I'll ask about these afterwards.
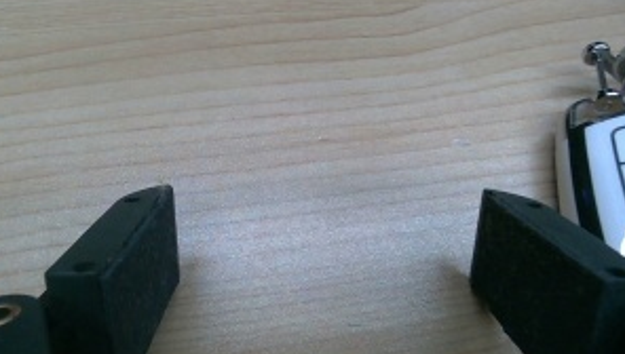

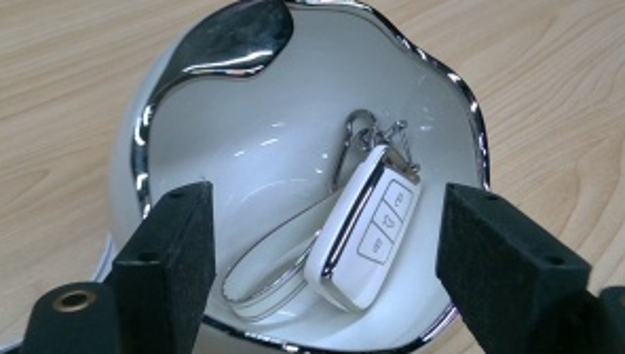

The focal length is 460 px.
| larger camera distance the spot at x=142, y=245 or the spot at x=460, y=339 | The spot at x=460, y=339. |
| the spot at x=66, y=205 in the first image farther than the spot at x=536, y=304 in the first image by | 5.3 cm. |
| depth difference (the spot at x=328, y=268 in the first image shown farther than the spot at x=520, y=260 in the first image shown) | 5.0 cm. |
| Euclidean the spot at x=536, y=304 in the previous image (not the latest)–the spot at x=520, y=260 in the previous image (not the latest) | 0.9 cm. |
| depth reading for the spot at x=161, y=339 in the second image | 7.2 cm. |
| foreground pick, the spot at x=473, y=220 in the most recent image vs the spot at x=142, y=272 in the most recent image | The spot at x=142, y=272 in the most recent image. |
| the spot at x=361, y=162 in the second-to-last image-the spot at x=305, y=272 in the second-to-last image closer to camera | The spot at x=305, y=272 in the second-to-last image. |
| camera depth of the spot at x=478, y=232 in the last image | 9.0 cm. |
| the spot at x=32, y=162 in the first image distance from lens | 14.6 cm. |
